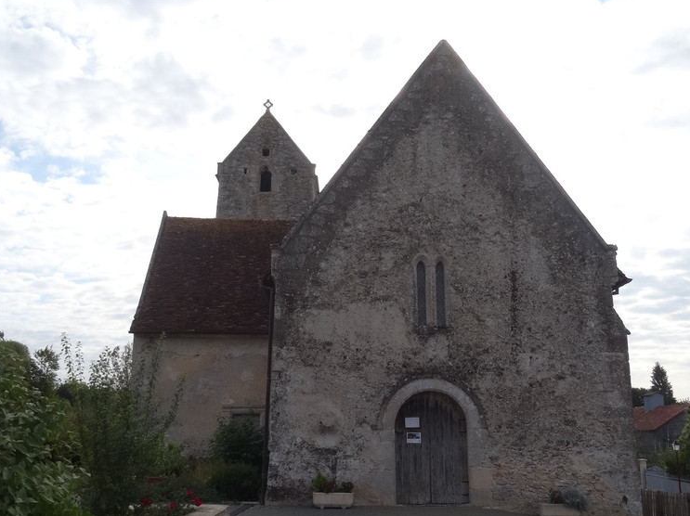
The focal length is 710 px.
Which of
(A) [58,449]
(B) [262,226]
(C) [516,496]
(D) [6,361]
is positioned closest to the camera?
(D) [6,361]

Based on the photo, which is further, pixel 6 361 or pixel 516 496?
pixel 516 496

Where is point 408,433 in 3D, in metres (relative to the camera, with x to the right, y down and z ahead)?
(1.34, 3.73, 14.81)

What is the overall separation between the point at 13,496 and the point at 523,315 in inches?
471

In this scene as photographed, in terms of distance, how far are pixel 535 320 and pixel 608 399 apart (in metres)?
2.20

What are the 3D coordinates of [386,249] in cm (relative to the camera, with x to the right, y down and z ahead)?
(92, -19, 1548)

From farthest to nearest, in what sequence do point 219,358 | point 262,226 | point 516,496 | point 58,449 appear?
point 262,226
point 219,358
point 516,496
point 58,449

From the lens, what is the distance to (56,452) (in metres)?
7.35

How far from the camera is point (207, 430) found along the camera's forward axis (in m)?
18.8

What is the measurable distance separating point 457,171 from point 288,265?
435cm

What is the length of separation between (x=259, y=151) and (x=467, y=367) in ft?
64.4

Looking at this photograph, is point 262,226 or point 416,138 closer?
point 416,138

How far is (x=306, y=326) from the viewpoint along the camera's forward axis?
49.1 feet

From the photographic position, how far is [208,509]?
9.88 meters

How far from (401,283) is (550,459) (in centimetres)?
480

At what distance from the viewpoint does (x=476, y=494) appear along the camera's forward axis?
14357 millimetres

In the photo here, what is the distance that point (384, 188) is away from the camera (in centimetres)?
1581

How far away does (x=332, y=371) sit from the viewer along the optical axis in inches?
581

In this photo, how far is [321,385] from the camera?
14.7 meters

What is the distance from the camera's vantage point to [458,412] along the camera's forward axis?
48.8 feet

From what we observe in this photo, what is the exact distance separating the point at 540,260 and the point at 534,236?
556mm

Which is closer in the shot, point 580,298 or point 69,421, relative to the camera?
point 69,421

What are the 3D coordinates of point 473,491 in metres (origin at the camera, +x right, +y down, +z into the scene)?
(2.65, 4.82, 14.38)
